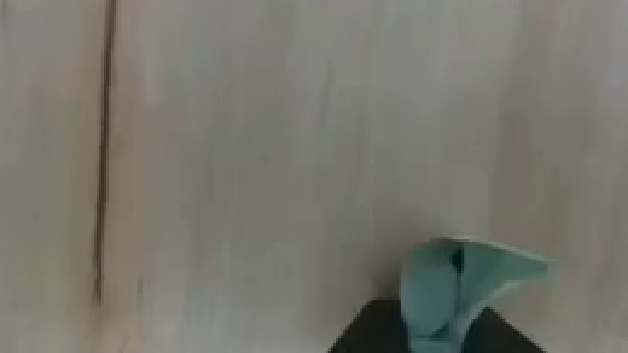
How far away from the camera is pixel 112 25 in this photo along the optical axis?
0.101 meters

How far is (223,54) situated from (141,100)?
1.2 centimetres

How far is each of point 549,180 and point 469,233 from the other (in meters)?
0.012

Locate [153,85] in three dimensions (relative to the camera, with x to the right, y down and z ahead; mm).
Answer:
(-20, -11, 103)

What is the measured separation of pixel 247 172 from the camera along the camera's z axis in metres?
0.104

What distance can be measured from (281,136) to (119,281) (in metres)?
0.031

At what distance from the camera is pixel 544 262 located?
0.103m

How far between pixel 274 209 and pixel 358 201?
11 millimetres

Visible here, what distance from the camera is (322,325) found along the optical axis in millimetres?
109

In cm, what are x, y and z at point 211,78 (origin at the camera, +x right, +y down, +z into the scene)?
(-1.3, -1.2, 10.2)

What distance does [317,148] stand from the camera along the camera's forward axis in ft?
0.336

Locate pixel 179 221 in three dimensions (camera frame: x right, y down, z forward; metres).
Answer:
(-0.018, 0.006, 0.107)

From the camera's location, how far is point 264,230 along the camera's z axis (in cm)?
10.6

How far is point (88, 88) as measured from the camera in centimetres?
10.4

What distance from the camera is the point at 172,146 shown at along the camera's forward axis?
104mm

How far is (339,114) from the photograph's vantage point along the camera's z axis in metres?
0.101

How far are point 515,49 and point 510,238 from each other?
2.5cm

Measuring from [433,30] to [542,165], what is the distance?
2.2 cm
